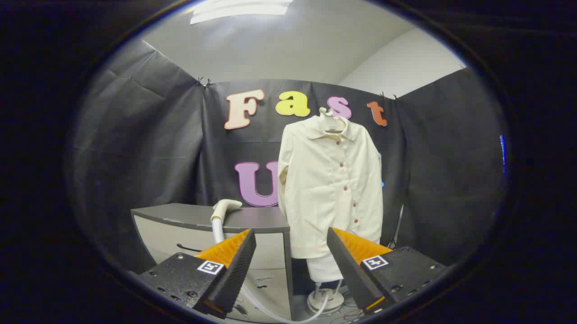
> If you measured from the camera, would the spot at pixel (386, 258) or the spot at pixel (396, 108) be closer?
The spot at pixel (386, 258)
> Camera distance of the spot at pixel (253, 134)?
89.2 centimetres
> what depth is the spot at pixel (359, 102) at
103.1 centimetres
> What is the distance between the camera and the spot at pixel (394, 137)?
101.3 centimetres
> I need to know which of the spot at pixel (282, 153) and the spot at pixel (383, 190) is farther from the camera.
The spot at pixel (383, 190)
